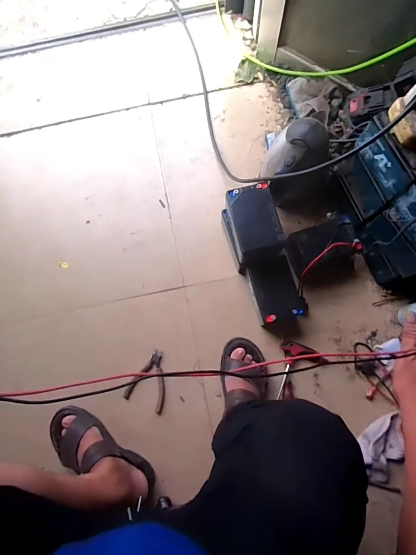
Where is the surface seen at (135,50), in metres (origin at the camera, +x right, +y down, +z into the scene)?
(-0.238, -0.749, 1.059)

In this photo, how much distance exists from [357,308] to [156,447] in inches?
24.59

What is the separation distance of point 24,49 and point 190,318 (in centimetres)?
106.9

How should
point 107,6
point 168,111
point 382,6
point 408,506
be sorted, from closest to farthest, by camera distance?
1. point 408,506
2. point 382,6
3. point 168,111
4. point 107,6

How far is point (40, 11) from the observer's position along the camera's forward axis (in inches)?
45.51

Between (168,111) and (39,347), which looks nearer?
(39,347)

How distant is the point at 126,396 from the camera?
2.696 ft

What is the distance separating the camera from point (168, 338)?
856 mm

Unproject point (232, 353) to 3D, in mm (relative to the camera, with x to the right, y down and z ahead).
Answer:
(61, 189, 800)

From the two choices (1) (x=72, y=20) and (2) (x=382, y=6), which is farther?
(1) (x=72, y=20)

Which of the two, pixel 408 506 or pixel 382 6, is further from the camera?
pixel 382 6

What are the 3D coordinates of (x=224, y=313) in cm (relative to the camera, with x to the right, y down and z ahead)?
(4.5, 9.6, 85.9)

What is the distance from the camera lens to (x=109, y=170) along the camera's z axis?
94.1cm

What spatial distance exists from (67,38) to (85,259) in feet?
2.60

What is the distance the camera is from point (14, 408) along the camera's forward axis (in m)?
0.83

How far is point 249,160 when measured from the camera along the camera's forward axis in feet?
3.10

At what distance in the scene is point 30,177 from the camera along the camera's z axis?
95.4 centimetres

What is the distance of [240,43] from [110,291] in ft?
2.94

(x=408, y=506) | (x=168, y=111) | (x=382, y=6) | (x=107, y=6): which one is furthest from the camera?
(x=107, y=6)

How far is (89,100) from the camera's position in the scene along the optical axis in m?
1.02

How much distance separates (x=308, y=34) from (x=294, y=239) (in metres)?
0.56

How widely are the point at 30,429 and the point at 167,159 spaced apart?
0.83 m

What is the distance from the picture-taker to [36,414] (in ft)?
2.70
